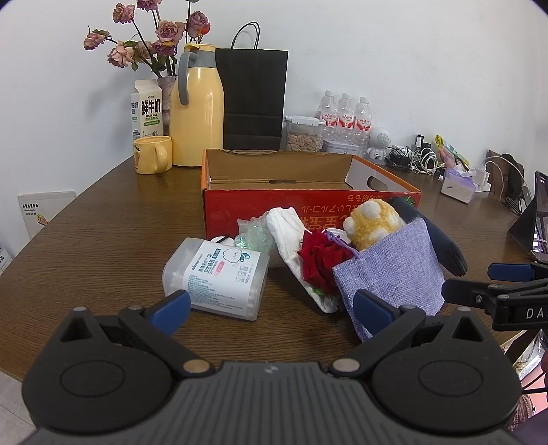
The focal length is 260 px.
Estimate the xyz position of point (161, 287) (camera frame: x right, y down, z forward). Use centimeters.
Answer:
(-11.2, 5.9, 23.7)

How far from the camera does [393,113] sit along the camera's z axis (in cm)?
80.8

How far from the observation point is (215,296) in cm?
19.4

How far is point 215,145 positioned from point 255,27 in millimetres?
427

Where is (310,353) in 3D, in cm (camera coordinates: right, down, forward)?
(3.1, 10.1, 18.8)

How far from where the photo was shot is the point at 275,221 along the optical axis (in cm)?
23.4

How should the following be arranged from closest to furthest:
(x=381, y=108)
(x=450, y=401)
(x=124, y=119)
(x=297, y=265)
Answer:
(x=450, y=401)
(x=297, y=265)
(x=124, y=119)
(x=381, y=108)

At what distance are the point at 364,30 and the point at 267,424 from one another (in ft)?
3.302

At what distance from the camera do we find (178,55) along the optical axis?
0.593 m

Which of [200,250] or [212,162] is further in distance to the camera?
[212,162]

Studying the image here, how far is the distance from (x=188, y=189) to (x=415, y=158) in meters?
0.808

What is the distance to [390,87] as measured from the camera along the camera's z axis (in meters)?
0.759

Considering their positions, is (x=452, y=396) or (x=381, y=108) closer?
(x=452, y=396)

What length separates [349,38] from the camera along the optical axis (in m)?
0.665

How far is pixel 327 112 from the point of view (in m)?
0.768

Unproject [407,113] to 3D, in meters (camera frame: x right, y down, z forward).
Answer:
(0.521, -0.445, 0.809)

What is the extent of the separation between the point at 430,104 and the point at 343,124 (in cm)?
42.7

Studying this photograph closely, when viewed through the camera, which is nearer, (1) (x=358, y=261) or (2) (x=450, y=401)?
(2) (x=450, y=401)

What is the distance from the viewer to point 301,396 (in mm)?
48

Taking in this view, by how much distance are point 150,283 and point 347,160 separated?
47.3 centimetres

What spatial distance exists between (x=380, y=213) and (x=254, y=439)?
248 millimetres

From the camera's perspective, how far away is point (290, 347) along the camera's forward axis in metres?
0.192

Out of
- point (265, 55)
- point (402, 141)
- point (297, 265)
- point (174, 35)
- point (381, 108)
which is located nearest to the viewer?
point (297, 265)
